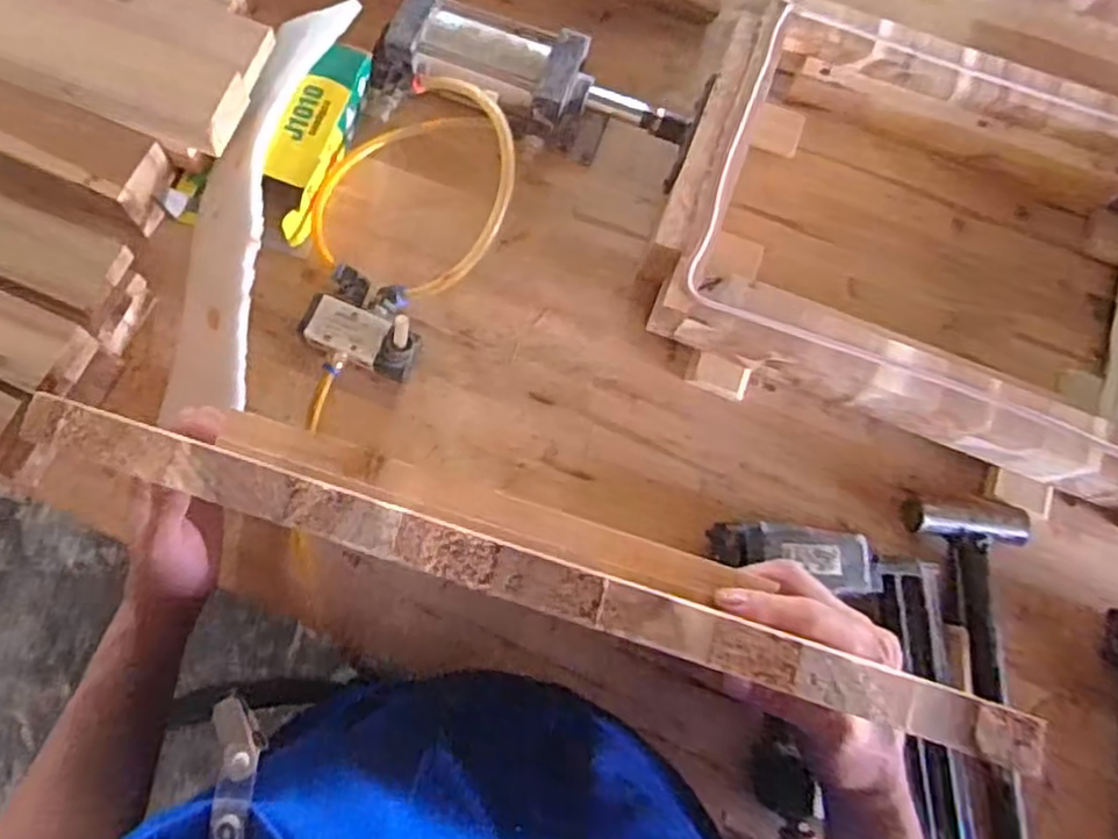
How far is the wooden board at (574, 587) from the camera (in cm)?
38.6
